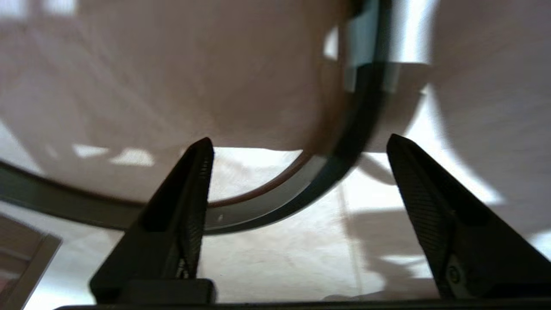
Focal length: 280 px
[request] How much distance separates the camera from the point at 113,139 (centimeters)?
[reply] 17.2 centimeters or so.
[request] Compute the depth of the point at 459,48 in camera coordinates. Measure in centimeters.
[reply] Somewhere near 11.6 centimeters.
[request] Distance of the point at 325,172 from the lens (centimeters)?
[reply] Estimated at 17.0 centimeters.
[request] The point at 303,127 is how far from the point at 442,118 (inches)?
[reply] Looks like 2.8 inches.
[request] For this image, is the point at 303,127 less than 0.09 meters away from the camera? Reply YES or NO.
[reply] NO.
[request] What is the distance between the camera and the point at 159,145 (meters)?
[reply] That's 0.171 meters.
